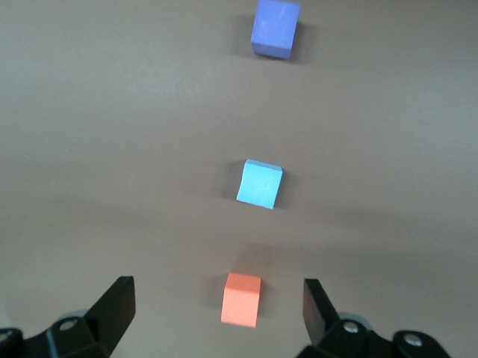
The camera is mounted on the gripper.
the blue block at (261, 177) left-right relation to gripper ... right
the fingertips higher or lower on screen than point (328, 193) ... lower
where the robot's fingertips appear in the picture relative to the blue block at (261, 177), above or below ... below
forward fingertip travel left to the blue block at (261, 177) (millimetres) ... 290
